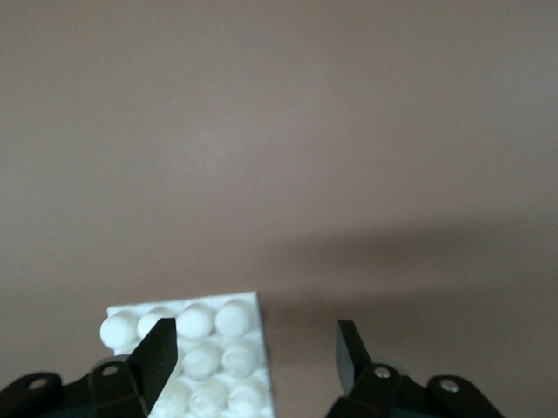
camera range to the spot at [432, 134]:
25.6 cm
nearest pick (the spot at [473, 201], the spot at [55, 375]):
the spot at [55, 375]
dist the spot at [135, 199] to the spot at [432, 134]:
24.6 cm
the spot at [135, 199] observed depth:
28.5 cm
